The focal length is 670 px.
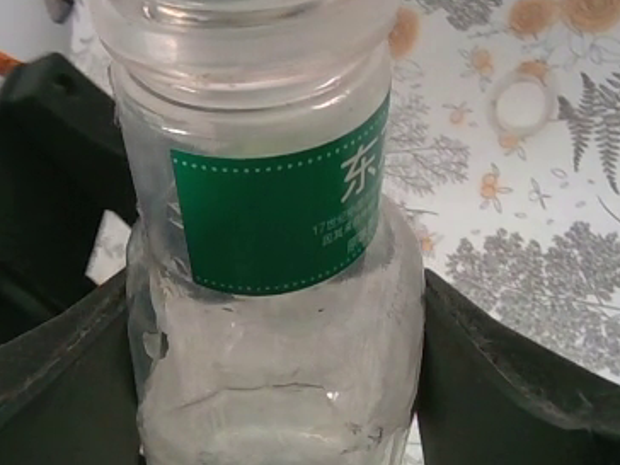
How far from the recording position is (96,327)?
0.10 m

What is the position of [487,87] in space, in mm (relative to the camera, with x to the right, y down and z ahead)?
(121, -99, 455)

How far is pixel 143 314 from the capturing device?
0.374 ft

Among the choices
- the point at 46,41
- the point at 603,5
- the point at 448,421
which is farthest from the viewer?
the point at 46,41

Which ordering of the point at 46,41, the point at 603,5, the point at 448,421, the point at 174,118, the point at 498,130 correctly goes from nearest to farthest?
the point at 174,118 < the point at 448,421 < the point at 603,5 < the point at 498,130 < the point at 46,41

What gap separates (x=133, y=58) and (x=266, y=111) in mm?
18

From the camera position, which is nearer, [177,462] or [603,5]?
[177,462]

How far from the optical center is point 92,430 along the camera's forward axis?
99mm

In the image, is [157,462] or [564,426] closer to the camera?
[564,426]

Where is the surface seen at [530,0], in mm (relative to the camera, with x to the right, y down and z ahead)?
(145, -153, 437)

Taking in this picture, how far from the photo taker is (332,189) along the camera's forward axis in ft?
0.31

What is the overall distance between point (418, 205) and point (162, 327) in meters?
0.39

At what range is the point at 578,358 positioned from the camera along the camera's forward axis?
0.41 metres

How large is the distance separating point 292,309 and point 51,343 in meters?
0.04

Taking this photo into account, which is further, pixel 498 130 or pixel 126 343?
pixel 498 130

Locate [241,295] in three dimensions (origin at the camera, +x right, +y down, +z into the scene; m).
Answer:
(-0.011, 0.010, 0.103)

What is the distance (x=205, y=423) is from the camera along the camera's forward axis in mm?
116

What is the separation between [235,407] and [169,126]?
0.05 metres

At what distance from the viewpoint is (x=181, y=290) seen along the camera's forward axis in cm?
10.6

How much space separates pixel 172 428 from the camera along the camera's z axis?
119 millimetres

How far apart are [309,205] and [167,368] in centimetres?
4.2

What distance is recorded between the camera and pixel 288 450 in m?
0.12

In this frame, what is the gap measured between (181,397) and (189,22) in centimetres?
6.5
